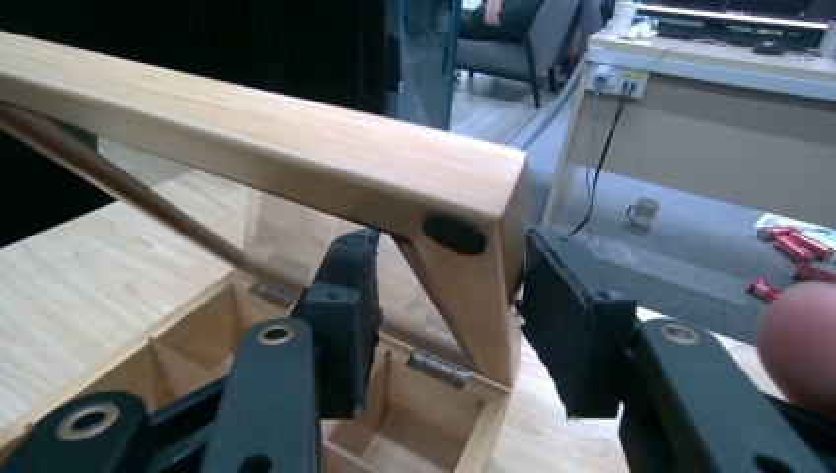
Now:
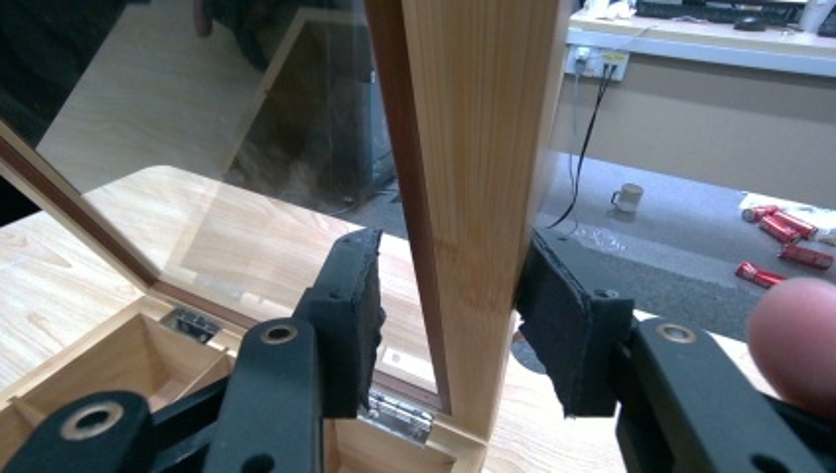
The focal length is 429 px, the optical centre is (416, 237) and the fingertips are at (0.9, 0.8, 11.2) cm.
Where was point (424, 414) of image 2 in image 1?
[461, 369]
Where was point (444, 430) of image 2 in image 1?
[477, 380]
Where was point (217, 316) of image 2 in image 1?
[291, 290]
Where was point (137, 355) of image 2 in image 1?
[225, 318]
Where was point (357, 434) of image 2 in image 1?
[407, 382]
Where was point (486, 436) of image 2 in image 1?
[509, 386]
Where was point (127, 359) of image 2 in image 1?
[218, 320]
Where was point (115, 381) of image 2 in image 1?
[211, 336]
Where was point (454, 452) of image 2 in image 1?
[485, 394]
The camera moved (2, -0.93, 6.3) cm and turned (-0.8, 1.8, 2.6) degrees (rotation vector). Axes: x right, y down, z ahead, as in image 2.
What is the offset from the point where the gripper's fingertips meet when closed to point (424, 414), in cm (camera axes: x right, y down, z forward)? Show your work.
Same point in image 1: (461, 369)
Lens distortion: small
Corrected for the turn = (461, 369) rotated by (0.8, -1.8, -2.6) degrees = (453, 360)
Shift in y = 360 - 414 = -54 px
Pixels from centre = 360 - 237 = 123 px
Depth = (focal length * move down - pixels from centre * move ahead) / shift = (429 * (-0.93) - 123 * 6.3) / (-54) = (-398.97 - 774.9) / (-54) = -1173.87 / (-54) = 21.7 cm
Right of the camera = (x - centre x) * depth / focal length = (424 - 416) * 21.7 / 429 = 0.4 cm
Down from the camera = (y - centre y) * depth / focal length = (414 - 237) * 21.7 / 429 = 9.0 cm
From the fingertips = (right, down, depth) - fingertips = (0.4, 9.0, 21.7) - (0.9, 0.8, 11.2) = (-0.5, 8.2, 10.5) cm
Is that point where the fingertips would close? no
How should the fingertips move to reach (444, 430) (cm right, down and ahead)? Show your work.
Same point in image 1: (477, 380)
Lens distortion: small
Corrected for the turn = (477, 380) rotated by (0.8, -1.8, -2.6) degrees = (469, 370)
Shift in y = 370 - 430 = -60 px
Pixels from centre = 370 - 237 = 133 px
Depth = (focal length * move down - pixels from centre * move ahead) / shift = (429 * (-0.93) - 133 * 6.3) / (-60) = (-398.97 - 837.9) / (-60) = -1236.87 / (-60) = 20.6 cm
Right of the camera = (x - centre x) * depth / focal length = (444 - 416) * 20.6 / 429 = 1.3 cm
Down from the camera = (y - centre y) * depth / focal length = (430 - 237) * 20.6 / 429 = 9.3 cm
From the fingertips = (right, down, depth) - fingertips = (1.3, 9.3, 20.6) - (0.9, 0.8, 11.2) = (0.4, 8.5, 9.4) cm
Is that point where the fingertips would close? no
